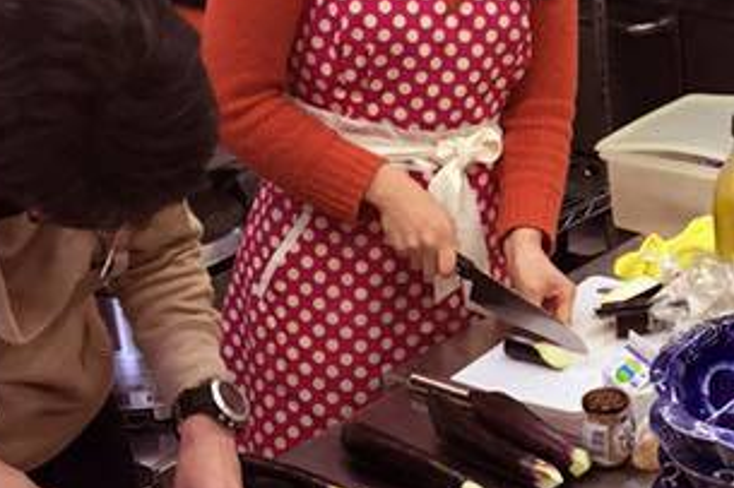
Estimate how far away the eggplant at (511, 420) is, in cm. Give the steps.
Opposite edges: (410, 376), (591, 463)
Real size ≈ 21.1 cm
Size in the image = √((591 − 410)² + (463 − 376)²) = 201 px
Focal length ≈ 1750 px
Distance from the camera = focal length × real size ÷ size in the image = 1750 × 21.1 ÷ 201 = 183.7 cm
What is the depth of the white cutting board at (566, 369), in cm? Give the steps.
Opposite edges: (453, 381), (603, 276)
Real size ≈ 21.2 cm
Size in the image = √((603 − 453)² + (381 − 276)²) = 183 px
Distance from the camera = focal length × real size ÷ size in the image = 1750 × 21.2 ÷ 183 = 202.7 cm
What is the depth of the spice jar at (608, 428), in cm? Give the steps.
Opposite edges: (607, 386), (609, 470)
Real size ≈ 8.9 cm
Size in the image = √((609 − 607)² + (470 − 386)²) = 84 px
Distance from the camera = focal length × real size ÷ size in the image = 1750 × 8.9 ÷ 84 = 185.4 cm
